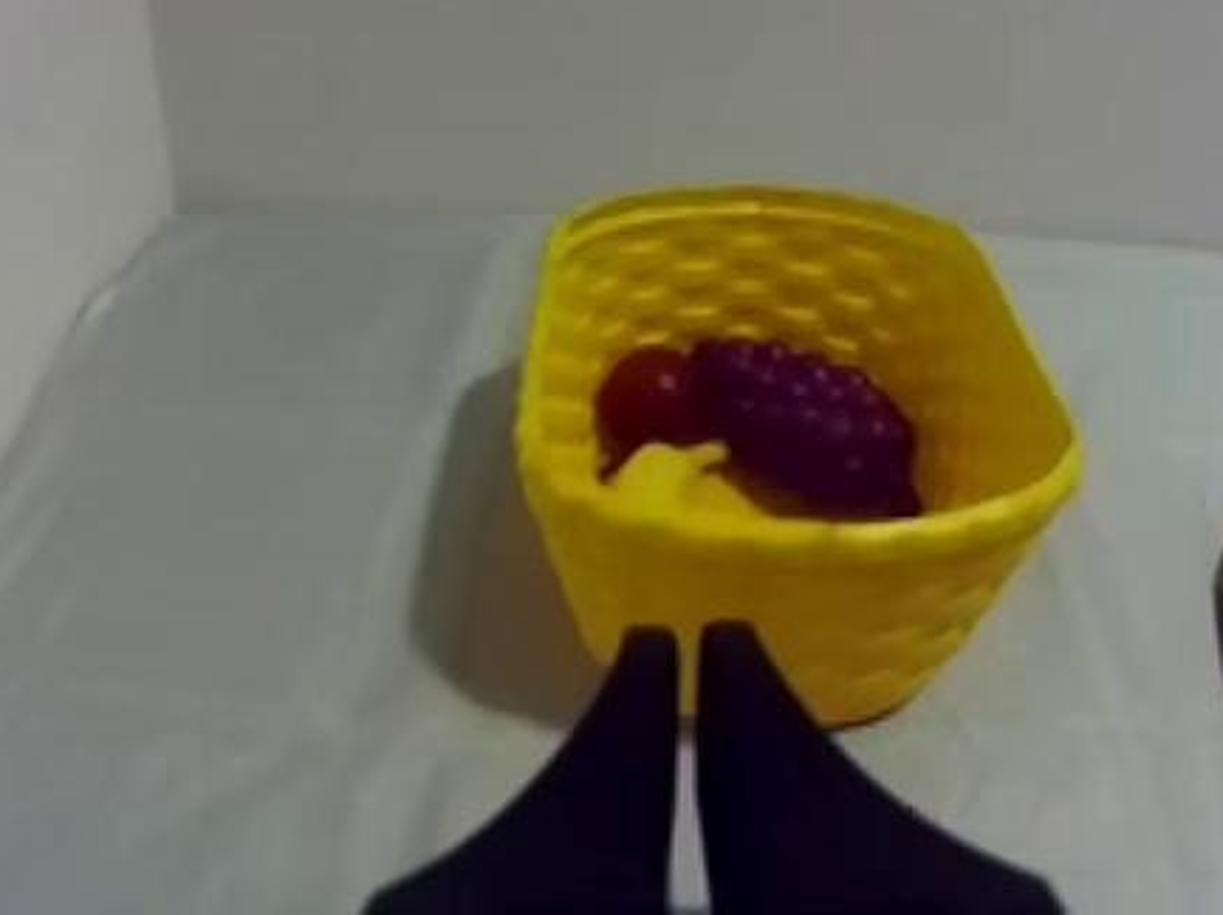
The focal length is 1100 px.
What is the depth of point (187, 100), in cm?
67.1
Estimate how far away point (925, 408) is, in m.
0.47
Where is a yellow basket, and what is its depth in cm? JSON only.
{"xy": [845, 275], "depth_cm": 50.5}
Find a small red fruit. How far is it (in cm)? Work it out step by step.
Location: (648, 393)
Edges: (596, 414), (697, 388)
Size in the image = √((697 - 596)² + (414 - 388)²) = 104 px
Real size ≈ 4.6 cm
Distance from the camera = focal length · real size / size in the image = 1100 · 4.6 / 104 = 48.7 cm
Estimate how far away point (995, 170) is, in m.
0.69
